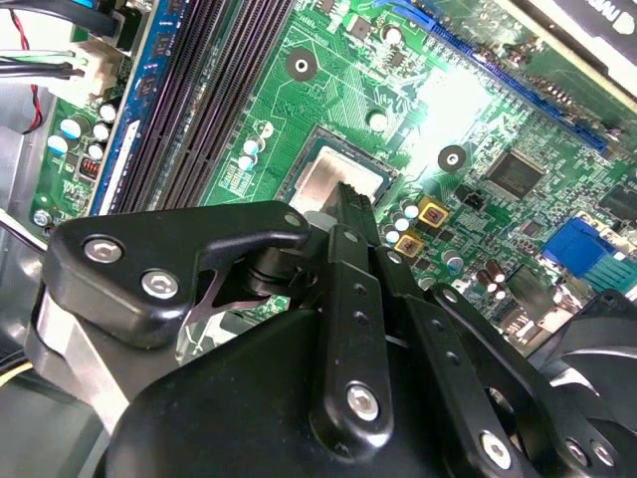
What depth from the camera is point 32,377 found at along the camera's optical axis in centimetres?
23.9

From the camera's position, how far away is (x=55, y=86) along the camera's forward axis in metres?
0.13

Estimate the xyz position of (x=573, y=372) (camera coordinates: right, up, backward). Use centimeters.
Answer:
(10.4, -5.5, -15.8)

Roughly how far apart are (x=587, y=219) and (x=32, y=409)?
31.4cm

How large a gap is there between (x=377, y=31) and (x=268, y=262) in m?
0.10

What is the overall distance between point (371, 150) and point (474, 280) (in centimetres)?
8.9

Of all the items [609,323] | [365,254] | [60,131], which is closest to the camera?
[365,254]

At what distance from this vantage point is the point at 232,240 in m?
0.09

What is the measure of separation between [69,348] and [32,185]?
0.15 m

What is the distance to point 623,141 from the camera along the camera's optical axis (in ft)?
0.41

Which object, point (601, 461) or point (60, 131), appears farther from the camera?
point (60, 131)

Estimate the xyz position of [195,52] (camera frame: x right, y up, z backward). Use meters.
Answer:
(-0.046, 0.069, -0.147)

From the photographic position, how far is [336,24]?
14.7 cm

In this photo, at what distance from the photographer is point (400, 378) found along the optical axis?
82mm

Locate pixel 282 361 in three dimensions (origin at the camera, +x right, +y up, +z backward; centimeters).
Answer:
(-0.6, -2.3, -7.2)

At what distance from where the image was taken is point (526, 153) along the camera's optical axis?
0.562ft

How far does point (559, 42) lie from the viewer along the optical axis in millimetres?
86

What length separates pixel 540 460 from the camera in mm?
82

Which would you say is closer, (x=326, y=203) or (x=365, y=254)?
(x=365, y=254)

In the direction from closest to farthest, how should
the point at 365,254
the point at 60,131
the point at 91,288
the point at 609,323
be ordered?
the point at 91,288, the point at 365,254, the point at 609,323, the point at 60,131

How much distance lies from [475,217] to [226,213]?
0.427ft

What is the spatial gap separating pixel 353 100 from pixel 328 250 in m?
0.08
